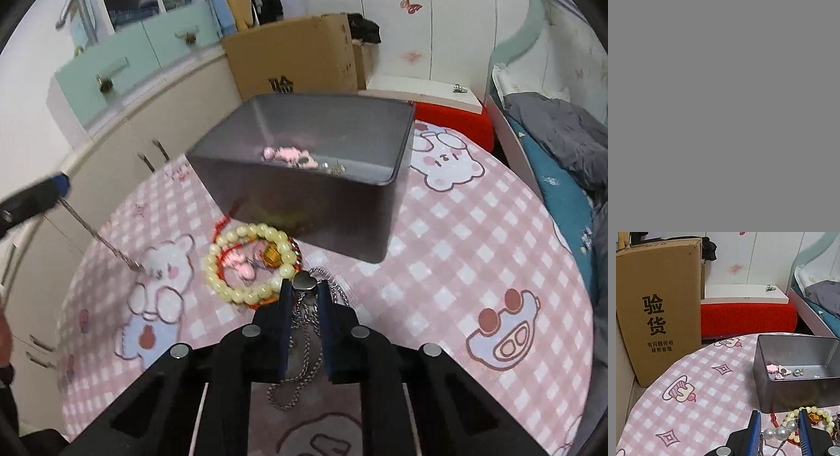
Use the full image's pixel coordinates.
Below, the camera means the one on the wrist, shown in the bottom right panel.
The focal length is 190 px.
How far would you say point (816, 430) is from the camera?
8.3 cm

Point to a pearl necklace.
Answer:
(780,433)

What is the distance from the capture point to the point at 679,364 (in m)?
0.322

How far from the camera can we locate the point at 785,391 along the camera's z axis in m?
0.219

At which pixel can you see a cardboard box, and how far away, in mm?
(658, 310), 891 mm

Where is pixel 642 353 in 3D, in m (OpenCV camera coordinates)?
(-0.498, 0.035, 1.018)

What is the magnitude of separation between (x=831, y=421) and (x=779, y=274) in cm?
156.0

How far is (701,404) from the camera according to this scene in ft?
0.847

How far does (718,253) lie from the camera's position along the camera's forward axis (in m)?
1.415

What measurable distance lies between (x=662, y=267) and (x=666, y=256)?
50 millimetres

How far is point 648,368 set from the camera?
108.3 cm

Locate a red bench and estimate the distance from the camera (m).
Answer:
(747, 316), 1.381 m

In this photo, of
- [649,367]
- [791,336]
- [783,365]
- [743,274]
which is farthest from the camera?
[743,274]

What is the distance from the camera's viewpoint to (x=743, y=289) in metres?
1.490

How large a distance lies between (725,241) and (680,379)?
1370 millimetres

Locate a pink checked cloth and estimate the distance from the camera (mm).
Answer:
[704,412], 247 mm

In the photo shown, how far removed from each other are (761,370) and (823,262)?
168.0cm

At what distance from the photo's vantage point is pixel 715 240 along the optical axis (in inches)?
53.07

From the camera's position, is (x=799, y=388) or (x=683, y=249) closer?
(x=799, y=388)

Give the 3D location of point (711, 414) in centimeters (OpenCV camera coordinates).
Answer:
(-2.5, 9.3, 24.6)

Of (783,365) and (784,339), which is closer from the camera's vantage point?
(784,339)

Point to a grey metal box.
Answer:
(803, 375)
